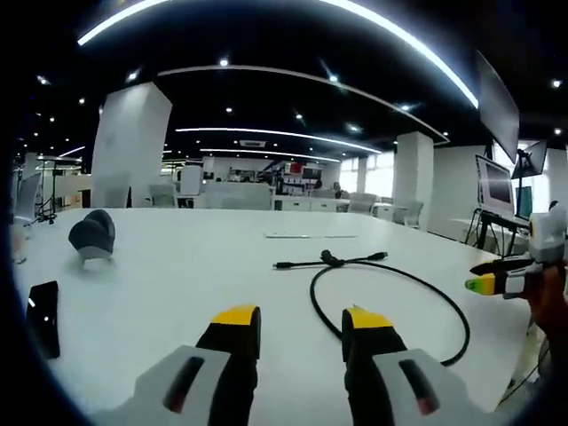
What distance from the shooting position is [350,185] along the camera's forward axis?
20.547ft

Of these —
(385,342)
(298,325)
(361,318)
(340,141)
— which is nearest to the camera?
(385,342)

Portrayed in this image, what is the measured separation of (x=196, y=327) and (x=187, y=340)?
0.023m

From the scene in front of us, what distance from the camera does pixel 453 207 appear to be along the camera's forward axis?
3738 mm

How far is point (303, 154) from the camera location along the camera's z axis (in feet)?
19.120

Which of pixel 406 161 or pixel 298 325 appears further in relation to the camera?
pixel 406 161

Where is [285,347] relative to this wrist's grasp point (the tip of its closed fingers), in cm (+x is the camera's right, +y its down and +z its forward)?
(-0.8, 7.1, 2.2)

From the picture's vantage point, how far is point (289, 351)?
0.140 metres

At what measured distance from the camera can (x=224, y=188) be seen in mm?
1159

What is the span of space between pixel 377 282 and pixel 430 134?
5114 millimetres

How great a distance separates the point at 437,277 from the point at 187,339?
1.381 ft

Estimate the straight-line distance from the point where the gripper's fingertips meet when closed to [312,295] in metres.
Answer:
0.126

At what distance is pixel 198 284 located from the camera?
0.237 meters

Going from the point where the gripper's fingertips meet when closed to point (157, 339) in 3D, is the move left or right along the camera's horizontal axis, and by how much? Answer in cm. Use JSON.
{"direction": "left", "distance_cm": 13.3}

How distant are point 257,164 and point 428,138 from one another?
199.74 inches

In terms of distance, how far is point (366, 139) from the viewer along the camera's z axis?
16.838 ft

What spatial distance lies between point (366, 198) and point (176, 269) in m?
2.794

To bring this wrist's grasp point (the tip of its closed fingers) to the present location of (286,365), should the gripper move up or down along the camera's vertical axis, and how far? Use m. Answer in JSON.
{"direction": "down", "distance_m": 0.075}

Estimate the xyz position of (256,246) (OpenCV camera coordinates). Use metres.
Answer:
(-0.099, 0.068, 0.445)

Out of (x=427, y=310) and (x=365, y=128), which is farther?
(x=365, y=128)

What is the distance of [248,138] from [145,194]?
3.880 meters

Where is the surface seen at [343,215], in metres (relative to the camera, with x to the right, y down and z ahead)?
(0.298, -0.020, 1.158)

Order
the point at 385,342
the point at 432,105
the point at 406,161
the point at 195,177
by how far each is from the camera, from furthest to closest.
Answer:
the point at 406,161
the point at 432,105
the point at 195,177
the point at 385,342

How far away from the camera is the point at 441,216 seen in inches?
162.12

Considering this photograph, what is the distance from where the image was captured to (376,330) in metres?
0.072

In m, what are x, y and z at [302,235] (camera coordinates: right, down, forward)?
(0.017, 0.053, 0.577)
